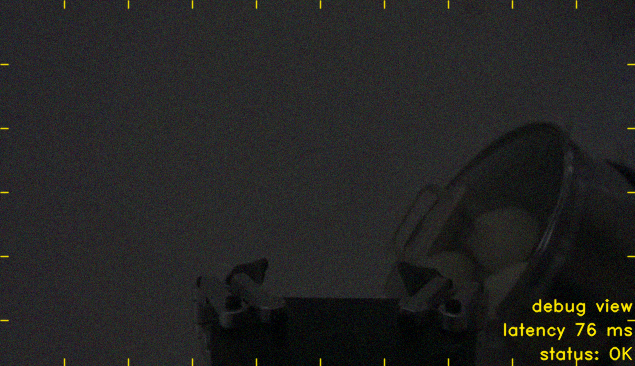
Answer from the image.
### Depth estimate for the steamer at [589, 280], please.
approx. 25.0 cm

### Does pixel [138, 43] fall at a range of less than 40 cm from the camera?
nope

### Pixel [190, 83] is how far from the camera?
approx. 64.4 cm

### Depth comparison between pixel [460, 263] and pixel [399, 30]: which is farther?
pixel [399, 30]

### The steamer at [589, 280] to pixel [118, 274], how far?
approx. 69.8 cm

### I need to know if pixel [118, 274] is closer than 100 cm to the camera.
yep

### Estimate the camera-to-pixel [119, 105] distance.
approx. 62.7 cm

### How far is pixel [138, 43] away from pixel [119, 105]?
approx. 11.9 cm

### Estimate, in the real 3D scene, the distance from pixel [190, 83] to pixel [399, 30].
approx. 43.4 cm

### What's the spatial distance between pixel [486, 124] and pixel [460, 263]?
approx. 37.2 cm

